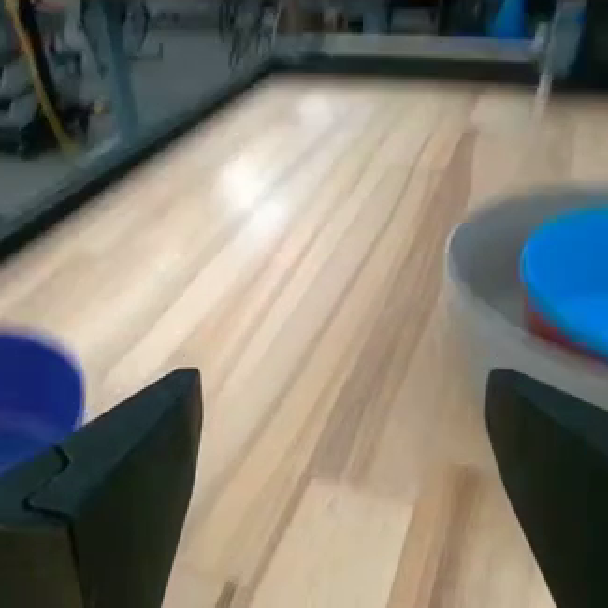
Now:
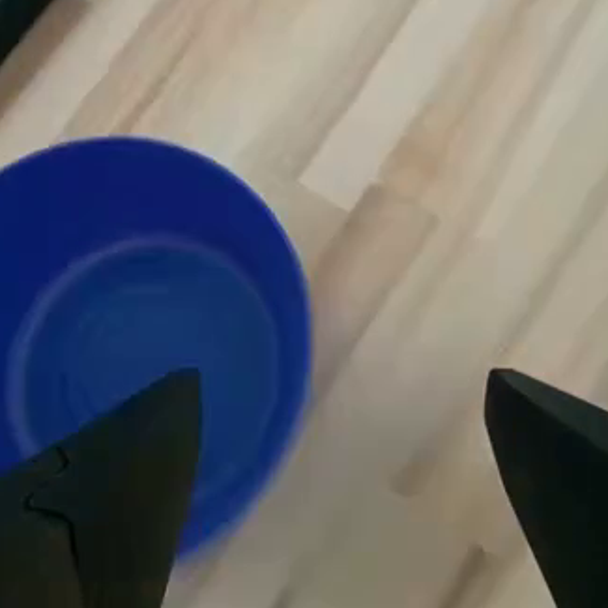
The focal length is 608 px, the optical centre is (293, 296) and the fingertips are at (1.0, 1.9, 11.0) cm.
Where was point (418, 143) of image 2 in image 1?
[185, 351]
